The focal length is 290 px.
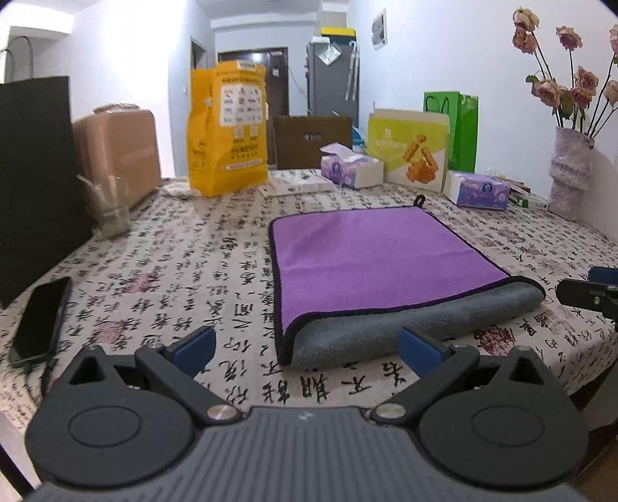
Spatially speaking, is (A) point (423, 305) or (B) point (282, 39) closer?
(A) point (423, 305)

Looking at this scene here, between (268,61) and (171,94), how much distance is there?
2.444m

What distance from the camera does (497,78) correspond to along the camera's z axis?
815 millimetres

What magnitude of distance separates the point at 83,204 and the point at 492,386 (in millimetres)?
599

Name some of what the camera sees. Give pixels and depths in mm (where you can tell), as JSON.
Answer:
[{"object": "patterned tablecloth", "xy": [185, 278], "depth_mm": 328}, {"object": "phone", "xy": [38, 320]}, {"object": "purple towel", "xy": [382, 259], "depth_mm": 354}, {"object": "glass", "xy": [110, 209]}]

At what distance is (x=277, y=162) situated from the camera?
1378mm

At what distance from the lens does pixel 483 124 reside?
1007 millimetres

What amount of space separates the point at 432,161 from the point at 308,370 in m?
0.617

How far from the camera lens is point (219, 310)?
272mm

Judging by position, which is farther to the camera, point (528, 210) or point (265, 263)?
point (528, 210)

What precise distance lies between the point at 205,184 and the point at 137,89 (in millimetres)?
2654

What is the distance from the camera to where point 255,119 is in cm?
60.9

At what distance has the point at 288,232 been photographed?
42.7 cm

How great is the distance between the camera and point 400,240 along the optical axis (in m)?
0.403

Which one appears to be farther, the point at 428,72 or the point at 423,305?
the point at 428,72

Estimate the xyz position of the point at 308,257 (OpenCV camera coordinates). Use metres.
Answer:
(0.001, 0.000, 0.357)

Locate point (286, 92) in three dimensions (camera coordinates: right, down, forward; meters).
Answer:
(-0.358, -2.807, 4.333)

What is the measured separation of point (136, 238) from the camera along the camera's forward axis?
436 mm
